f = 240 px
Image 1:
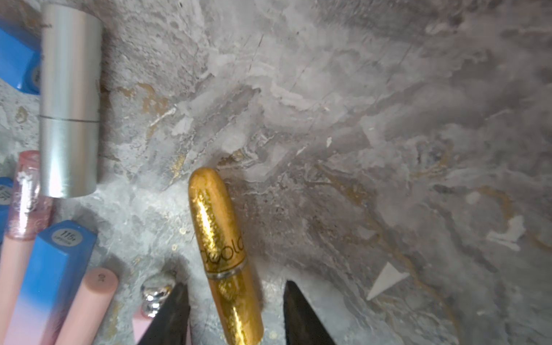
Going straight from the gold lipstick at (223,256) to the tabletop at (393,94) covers 0.090m.
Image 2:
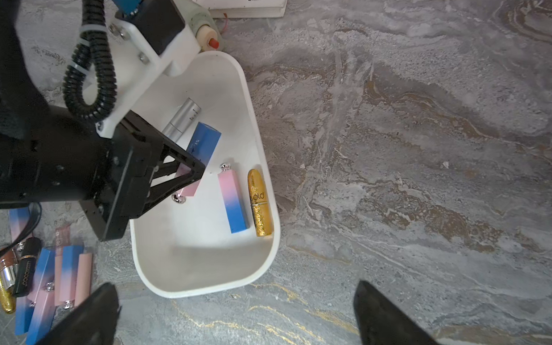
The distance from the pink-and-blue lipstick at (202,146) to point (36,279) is 0.334m.
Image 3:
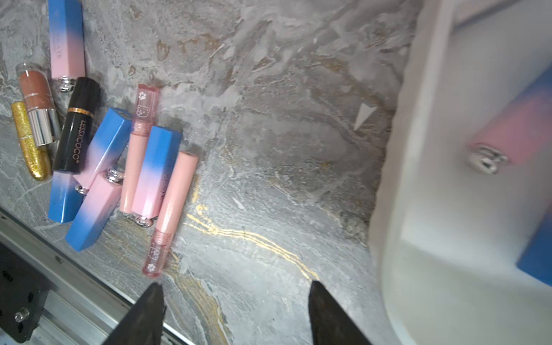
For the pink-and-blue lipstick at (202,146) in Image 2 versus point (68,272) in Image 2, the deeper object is point (68,272) in Image 2.
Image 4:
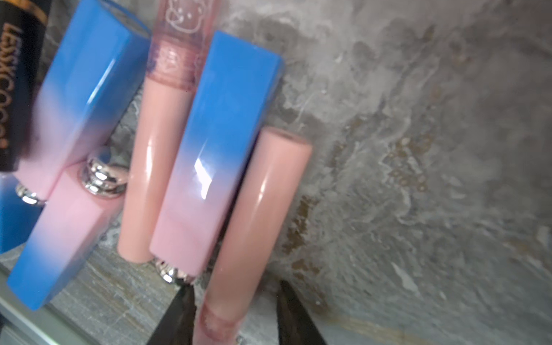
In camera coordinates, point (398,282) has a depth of 0.093m.
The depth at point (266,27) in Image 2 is 0.348m.
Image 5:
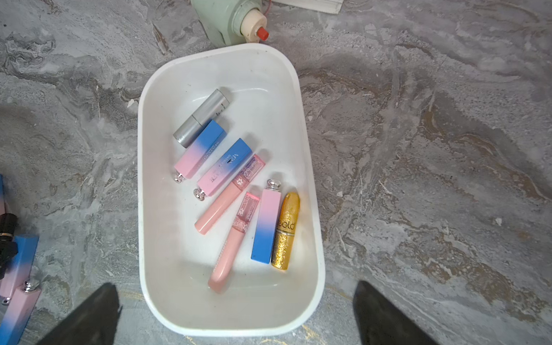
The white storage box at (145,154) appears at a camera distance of 0.232m.
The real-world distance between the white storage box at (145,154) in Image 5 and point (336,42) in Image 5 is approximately 0.254m.
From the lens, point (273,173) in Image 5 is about 0.284m away.
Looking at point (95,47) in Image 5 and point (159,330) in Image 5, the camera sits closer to point (159,330) in Image 5.
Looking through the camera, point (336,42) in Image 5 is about 0.303m away.
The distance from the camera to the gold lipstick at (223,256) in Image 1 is 0.096m.
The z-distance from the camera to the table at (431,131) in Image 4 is 0.079m.
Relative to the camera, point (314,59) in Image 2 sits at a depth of 0.328m.
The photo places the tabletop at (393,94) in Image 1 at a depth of 0.104m.
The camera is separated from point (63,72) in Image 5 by 0.320m.
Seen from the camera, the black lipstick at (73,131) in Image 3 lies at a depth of 0.176m.
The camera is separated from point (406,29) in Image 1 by 0.100m.
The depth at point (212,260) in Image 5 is 0.276m.
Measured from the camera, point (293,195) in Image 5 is 0.267m away.
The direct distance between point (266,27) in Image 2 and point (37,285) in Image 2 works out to 0.490m.
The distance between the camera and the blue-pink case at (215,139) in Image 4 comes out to 0.068m.
